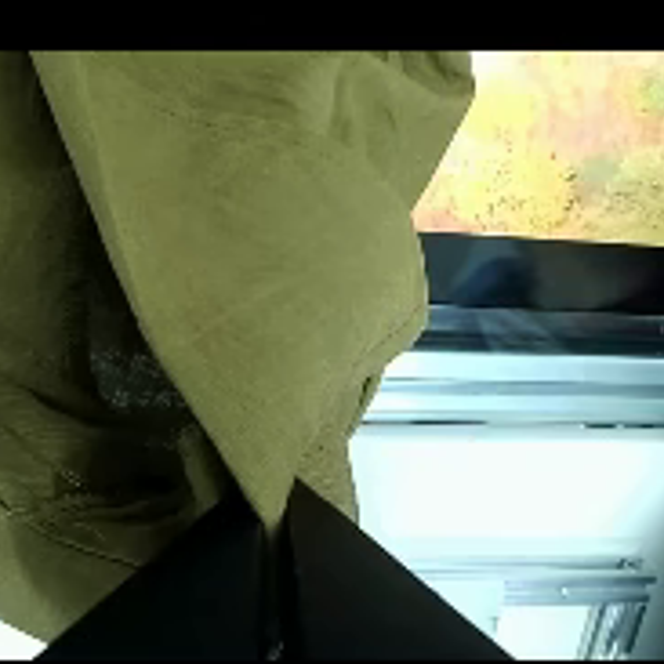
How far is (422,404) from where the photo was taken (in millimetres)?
494

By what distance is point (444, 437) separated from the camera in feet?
1.655

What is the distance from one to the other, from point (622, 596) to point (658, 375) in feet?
0.554

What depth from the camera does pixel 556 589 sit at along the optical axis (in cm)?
56.6

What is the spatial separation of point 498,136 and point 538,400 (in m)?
0.173

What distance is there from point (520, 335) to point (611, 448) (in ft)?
0.354

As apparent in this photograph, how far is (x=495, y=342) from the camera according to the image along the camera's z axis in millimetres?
494

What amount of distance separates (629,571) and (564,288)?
22.3 centimetres

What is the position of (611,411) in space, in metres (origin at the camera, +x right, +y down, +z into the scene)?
(0.174, 0.050, 0.531)

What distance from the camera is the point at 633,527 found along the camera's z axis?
22.26 inches

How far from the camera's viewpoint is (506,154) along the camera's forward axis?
1.377ft

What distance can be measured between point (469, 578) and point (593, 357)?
6.44 inches

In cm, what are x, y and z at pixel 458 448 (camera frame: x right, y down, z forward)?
(7.7, 7.1, 51.0)

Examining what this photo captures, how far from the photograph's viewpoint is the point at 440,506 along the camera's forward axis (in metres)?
0.522

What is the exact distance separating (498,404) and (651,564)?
0.181 metres

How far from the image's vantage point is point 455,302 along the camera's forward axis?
0.482 meters

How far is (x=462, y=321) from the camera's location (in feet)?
1.597

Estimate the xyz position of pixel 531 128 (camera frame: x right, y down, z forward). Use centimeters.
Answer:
(9.5, -9.7, 41.7)
